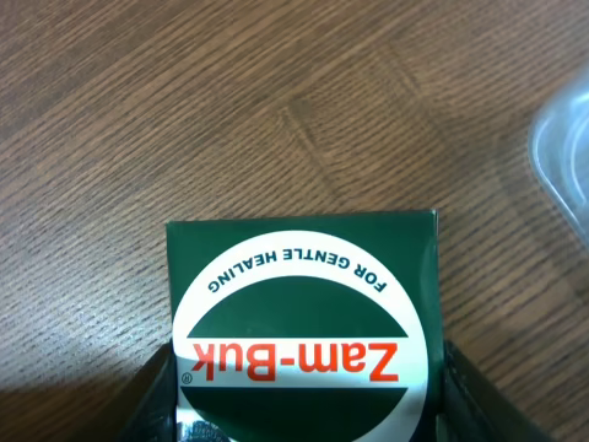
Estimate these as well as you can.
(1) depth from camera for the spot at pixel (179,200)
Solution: 125 millimeters.
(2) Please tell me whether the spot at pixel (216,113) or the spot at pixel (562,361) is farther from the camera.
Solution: The spot at pixel (216,113).
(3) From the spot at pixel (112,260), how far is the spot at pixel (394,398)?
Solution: 91 millimeters.
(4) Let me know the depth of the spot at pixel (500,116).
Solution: 117 millimeters.
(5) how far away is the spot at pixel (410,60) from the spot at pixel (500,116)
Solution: 32 millimeters.
